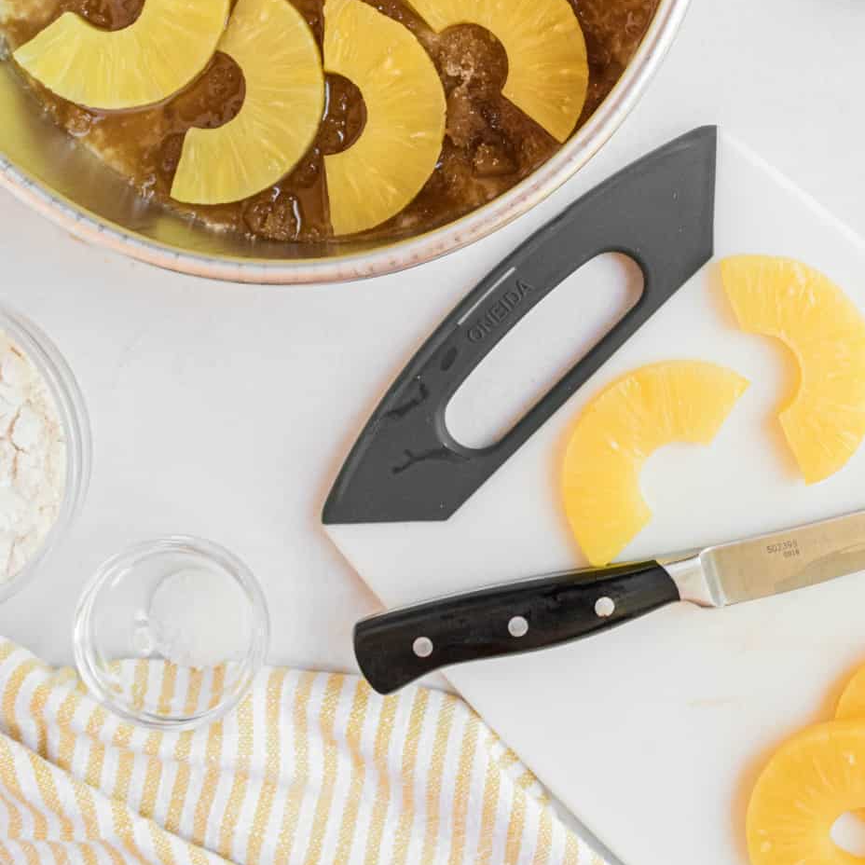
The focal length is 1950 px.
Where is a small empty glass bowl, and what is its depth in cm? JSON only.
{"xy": [171, 631], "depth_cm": 60.5}
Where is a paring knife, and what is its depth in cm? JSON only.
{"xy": [671, 581], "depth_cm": 58.3}
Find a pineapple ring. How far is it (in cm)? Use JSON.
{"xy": [852, 788], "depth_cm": 58.6}
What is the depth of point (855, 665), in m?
0.601
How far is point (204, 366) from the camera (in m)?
0.599
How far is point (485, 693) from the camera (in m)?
0.601
